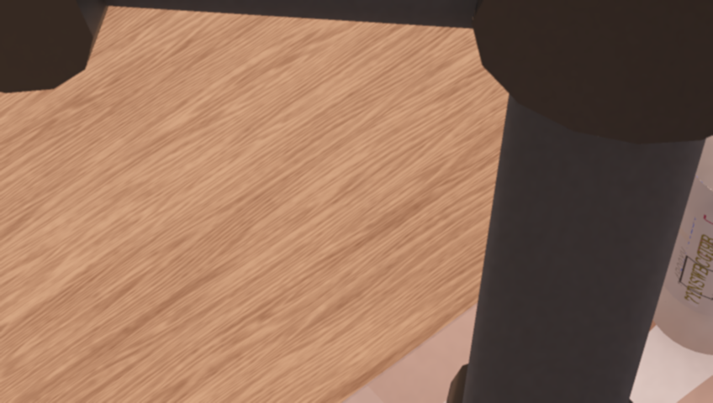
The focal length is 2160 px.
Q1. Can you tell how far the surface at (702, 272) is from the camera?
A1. 43.4 inches.

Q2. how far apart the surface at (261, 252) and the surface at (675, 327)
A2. 32.8 inches.

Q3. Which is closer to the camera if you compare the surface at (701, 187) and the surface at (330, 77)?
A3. The surface at (701, 187).

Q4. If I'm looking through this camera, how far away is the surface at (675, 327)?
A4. 45.6 inches.

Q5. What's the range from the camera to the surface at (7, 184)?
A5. 78.3 inches.

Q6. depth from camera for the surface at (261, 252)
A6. 76.8 inches.

